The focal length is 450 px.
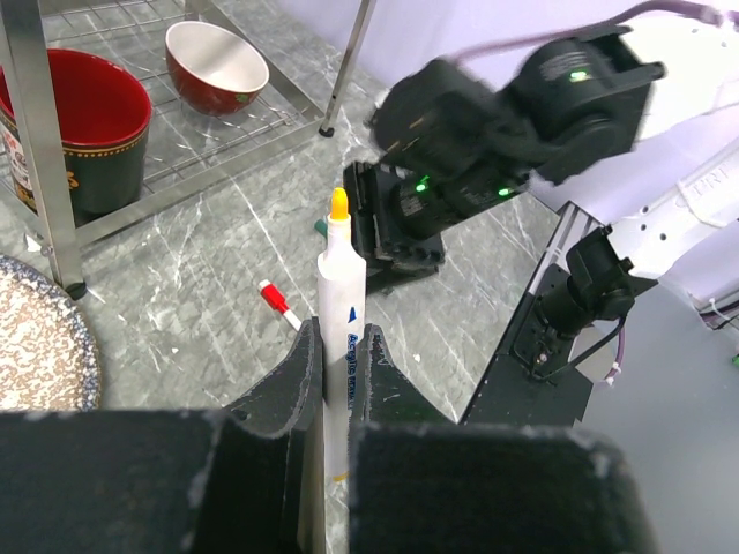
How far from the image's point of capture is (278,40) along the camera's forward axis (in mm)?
748

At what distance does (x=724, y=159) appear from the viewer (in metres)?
0.408

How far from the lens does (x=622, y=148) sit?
0.963 ft

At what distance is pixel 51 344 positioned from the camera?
35.7 centimetres

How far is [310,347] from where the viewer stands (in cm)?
11.7

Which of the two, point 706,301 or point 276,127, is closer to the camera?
point 276,127

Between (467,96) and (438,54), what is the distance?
22.83 inches

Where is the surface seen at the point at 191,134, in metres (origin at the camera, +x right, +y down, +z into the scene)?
(-0.218, -0.180, 0.554)

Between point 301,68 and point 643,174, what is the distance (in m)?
0.575

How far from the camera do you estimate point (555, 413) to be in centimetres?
51.5

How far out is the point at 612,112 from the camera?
0.268 meters

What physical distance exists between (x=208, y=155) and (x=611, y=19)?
56.7 cm

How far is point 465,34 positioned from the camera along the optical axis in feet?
2.386

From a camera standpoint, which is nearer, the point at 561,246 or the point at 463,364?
the point at 463,364

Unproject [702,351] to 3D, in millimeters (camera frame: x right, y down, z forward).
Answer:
(522, 112, 697)

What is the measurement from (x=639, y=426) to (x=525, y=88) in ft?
1.530

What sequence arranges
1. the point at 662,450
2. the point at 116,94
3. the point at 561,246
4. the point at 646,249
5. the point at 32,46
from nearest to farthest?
the point at 32,46 < the point at 116,94 < the point at 646,249 < the point at 662,450 < the point at 561,246

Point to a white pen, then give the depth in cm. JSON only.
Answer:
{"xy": [340, 293], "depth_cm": 11.4}
